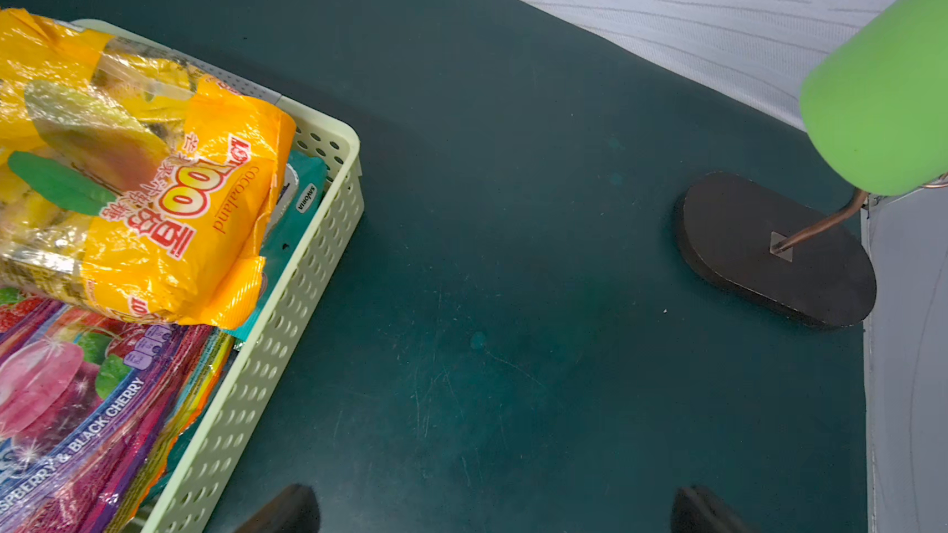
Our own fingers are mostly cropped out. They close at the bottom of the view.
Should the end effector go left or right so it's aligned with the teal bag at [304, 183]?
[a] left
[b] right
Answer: [a]
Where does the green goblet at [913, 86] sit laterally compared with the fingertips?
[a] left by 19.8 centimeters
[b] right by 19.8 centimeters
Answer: [b]
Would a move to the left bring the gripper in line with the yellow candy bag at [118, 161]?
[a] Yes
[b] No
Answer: [a]
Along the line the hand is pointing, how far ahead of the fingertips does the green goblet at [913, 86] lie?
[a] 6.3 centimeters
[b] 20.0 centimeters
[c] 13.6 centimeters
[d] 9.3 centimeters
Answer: [c]
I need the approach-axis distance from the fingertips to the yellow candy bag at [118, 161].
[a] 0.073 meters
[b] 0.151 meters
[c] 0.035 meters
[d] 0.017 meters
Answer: [b]
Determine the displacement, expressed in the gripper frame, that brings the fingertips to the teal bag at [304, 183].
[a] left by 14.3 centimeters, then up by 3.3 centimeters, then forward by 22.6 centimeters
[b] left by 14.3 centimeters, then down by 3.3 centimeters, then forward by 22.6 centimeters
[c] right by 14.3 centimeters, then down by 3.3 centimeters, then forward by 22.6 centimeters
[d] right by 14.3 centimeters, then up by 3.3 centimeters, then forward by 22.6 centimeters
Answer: [a]
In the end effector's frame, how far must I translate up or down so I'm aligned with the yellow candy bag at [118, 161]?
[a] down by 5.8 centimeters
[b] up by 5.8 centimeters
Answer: [b]
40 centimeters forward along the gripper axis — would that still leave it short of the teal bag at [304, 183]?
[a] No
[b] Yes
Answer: [a]
